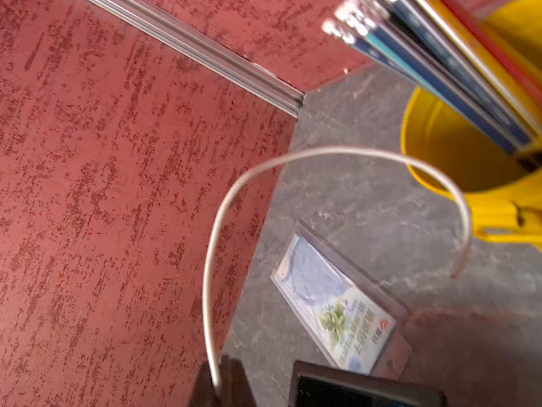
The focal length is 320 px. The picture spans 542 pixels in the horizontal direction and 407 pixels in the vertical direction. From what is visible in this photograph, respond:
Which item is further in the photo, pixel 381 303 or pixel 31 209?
pixel 31 209

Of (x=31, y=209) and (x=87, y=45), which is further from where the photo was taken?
(x=87, y=45)

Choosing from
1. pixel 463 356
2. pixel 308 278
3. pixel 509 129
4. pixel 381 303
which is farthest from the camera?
pixel 308 278

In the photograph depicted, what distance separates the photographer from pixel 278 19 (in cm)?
46.4

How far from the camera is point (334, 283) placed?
1.239ft

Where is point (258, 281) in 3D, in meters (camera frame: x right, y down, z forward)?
(-0.023, 0.115, 0.524)

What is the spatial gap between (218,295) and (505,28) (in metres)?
0.549

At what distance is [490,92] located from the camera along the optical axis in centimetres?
17.9

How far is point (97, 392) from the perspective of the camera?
1.703ft

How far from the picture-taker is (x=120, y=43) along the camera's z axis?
1.712 feet

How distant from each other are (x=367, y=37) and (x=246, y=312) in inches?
17.05

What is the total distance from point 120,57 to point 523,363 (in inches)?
23.74

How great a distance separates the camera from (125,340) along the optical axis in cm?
53.9

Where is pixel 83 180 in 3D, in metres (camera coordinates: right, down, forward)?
(-0.315, -0.035, 0.499)

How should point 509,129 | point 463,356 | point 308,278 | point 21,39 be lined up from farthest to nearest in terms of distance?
1. point 21,39
2. point 308,278
3. point 463,356
4. point 509,129

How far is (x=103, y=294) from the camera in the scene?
1.703 feet

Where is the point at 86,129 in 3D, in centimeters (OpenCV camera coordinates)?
(-31.2, -11.6, 49.9)

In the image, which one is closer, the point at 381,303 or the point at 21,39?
the point at 381,303

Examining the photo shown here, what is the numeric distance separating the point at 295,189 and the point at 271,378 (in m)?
0.252

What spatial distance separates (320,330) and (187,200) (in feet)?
1.074

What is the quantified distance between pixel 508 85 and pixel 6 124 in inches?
23.33

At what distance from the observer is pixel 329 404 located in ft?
0.898

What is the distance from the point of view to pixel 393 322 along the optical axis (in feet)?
0.999
